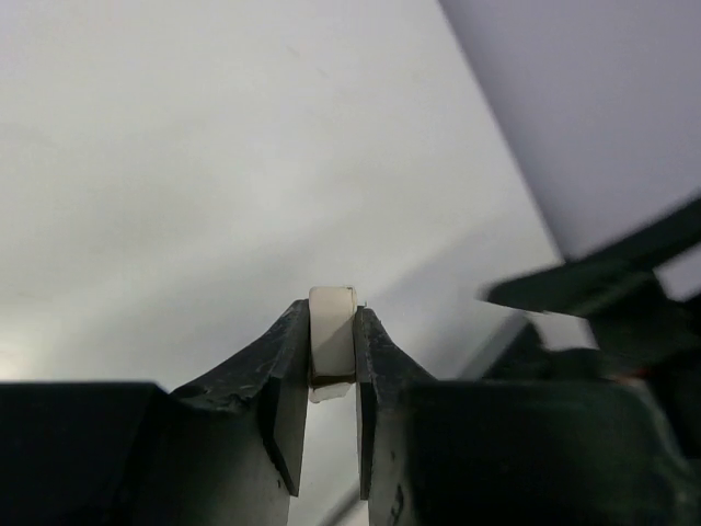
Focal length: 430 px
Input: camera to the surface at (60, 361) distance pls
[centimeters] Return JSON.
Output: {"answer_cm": 28.9}
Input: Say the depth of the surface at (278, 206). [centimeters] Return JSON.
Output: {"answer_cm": 40.4}
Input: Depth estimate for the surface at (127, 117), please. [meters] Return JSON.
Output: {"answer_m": 0.343}
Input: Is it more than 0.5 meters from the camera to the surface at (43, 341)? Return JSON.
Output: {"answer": false}
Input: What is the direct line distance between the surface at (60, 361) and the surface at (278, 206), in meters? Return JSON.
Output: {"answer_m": 0.211}
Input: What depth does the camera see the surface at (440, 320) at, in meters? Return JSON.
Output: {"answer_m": 0.493}
